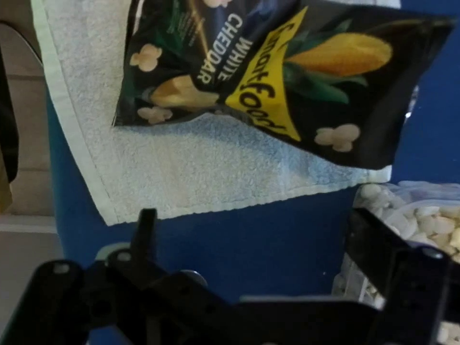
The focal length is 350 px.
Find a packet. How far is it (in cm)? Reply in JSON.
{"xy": [307, 67], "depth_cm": 15.7}
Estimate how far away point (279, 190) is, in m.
0.26
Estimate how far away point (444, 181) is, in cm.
26.2
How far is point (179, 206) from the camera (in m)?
0.27
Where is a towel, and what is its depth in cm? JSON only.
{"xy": [201, 166], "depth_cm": 25.7}
